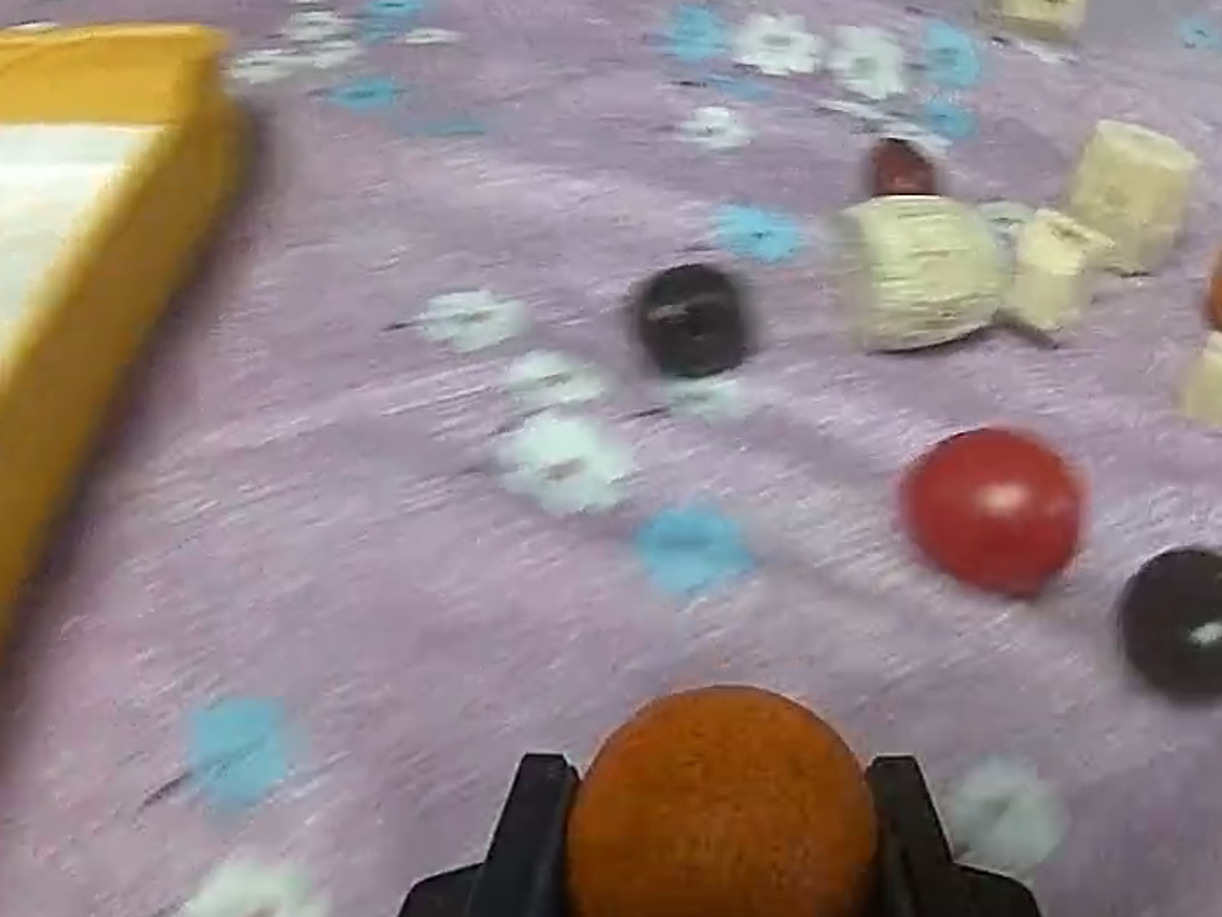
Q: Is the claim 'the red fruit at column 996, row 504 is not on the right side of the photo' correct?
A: no
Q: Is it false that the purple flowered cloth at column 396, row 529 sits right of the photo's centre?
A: yes
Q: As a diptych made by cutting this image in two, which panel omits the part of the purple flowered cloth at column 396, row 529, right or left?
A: right
